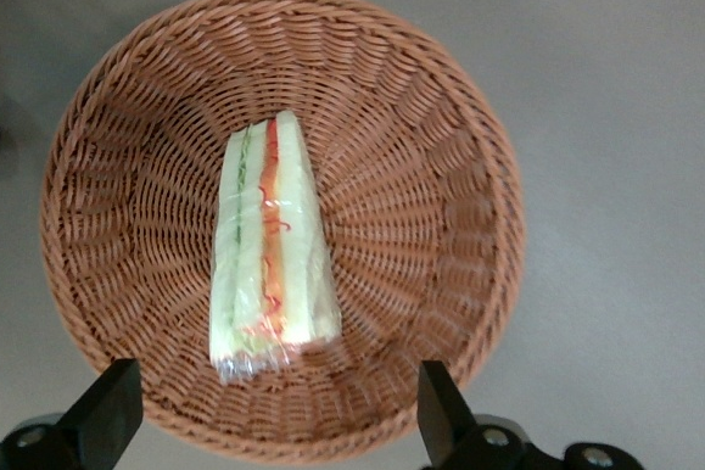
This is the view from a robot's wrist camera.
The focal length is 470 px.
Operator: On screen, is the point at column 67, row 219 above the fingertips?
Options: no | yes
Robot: yes
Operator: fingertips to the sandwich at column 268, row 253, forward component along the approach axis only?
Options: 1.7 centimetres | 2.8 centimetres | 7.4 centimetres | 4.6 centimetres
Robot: 7.4 centimetres
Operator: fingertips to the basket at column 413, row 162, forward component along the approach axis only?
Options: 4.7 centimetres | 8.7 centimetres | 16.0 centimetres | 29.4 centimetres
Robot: 16.0 centimetres
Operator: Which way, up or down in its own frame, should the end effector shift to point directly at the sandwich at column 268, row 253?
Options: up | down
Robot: up
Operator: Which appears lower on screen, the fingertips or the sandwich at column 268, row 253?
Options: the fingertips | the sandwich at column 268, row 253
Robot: the fingertips
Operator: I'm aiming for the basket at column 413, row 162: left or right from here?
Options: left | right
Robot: right
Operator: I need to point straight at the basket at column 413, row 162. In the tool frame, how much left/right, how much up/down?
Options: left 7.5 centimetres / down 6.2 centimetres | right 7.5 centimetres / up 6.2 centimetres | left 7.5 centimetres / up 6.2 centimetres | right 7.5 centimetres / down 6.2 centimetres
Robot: right 7.5 centimetres / up 6.2 centimetres
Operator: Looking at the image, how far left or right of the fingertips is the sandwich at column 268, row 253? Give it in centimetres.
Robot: Left 1.2 centimetres.
